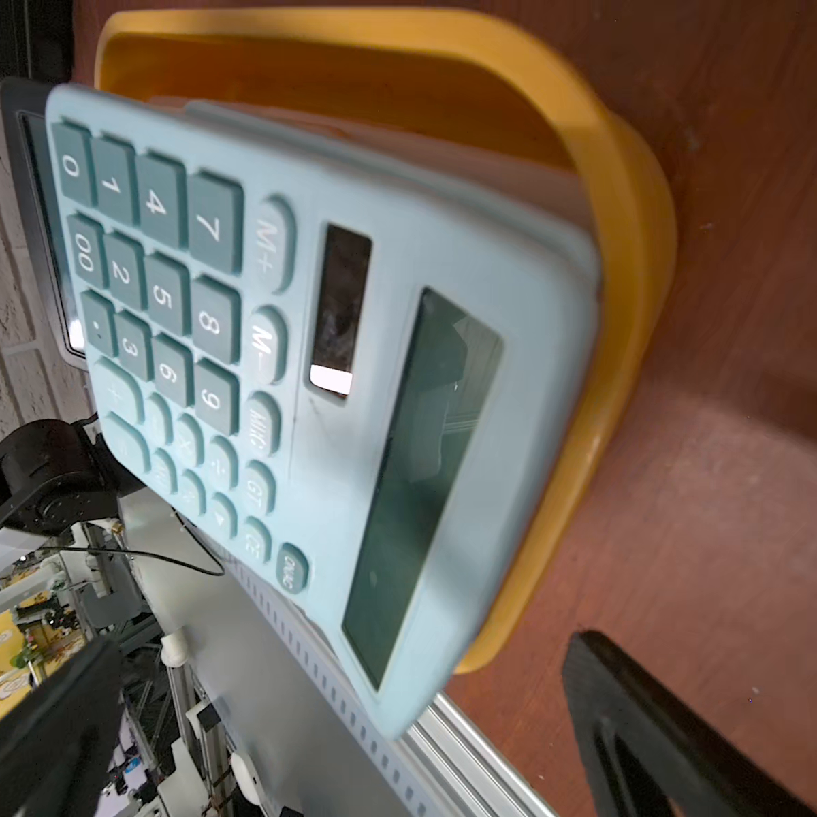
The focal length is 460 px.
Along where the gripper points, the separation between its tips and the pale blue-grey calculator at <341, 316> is 2.4 cm.
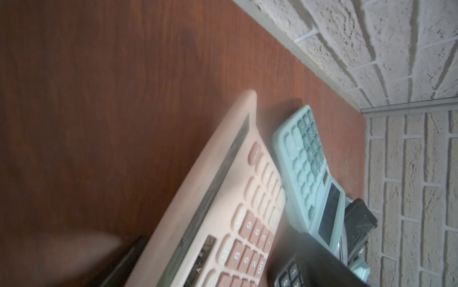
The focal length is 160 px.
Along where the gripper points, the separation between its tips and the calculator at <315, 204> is 7.7 cm.
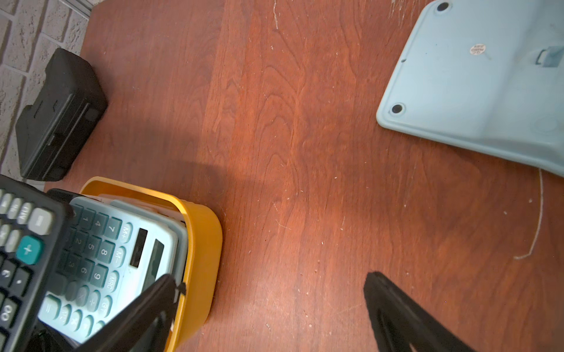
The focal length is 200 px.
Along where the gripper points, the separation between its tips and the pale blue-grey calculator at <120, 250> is 7.0 cm.
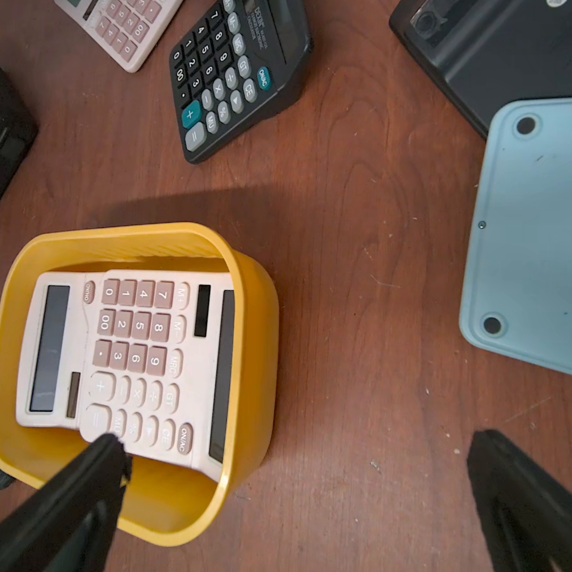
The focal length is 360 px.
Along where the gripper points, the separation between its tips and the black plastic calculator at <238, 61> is 24.5 cm.
